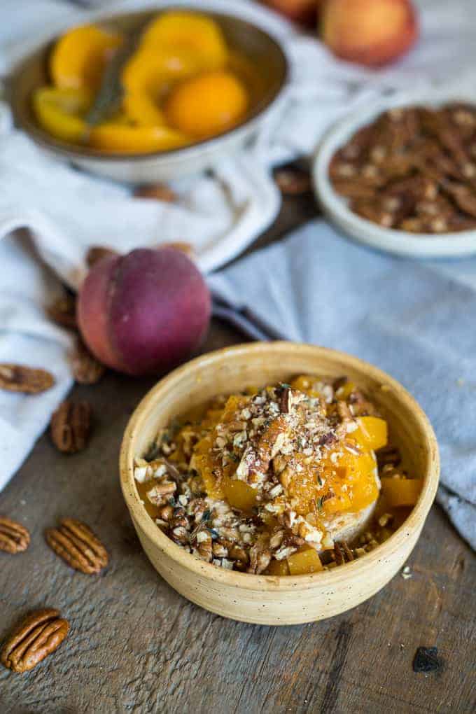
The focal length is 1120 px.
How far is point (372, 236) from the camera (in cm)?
61.6
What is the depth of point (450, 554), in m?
0.50
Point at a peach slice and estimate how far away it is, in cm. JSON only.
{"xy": [135, 138], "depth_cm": 64.4}
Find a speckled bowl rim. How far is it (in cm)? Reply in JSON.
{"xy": [260, 579], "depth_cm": 43.7}
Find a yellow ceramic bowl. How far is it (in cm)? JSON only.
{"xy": [278, 588], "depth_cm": 43.6}
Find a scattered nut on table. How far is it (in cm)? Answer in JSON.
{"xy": [78, 546], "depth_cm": 50.5}
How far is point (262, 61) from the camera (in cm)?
71.4
